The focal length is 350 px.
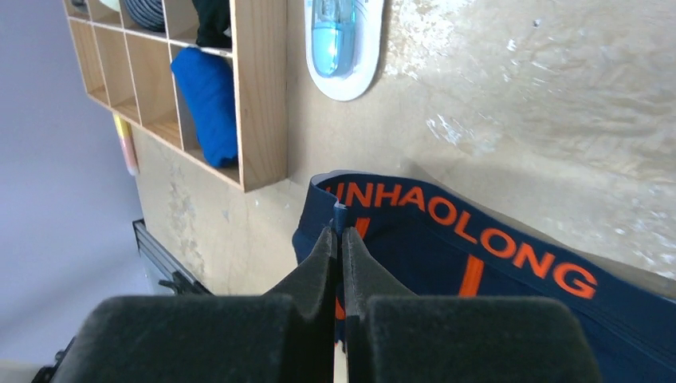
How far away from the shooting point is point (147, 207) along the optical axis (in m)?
0.68

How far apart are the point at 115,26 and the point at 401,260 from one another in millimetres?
422

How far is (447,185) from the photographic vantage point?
0.22m

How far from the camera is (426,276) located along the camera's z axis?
0.24 meters

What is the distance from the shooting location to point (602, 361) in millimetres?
183

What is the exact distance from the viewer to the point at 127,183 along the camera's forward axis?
2.320 feet

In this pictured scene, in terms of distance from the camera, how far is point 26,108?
1.816 feet

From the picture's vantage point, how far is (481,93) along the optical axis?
0.19 m

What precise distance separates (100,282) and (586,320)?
0.88 meters

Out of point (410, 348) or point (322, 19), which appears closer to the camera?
point (410, 348)

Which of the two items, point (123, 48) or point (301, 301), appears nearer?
point (301, 301)

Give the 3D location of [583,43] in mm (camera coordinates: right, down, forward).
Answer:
(109, -70, 156)

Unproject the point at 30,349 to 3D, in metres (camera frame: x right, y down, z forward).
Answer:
(-0.632, 0.305, 0.691)

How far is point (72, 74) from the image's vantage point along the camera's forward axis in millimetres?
579

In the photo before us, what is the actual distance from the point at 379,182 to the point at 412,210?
3.2cm

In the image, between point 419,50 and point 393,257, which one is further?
point 393,257

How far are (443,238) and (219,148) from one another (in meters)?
0.21

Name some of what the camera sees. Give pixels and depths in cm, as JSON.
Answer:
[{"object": "waistband", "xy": [340, 217], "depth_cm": 14.0}]
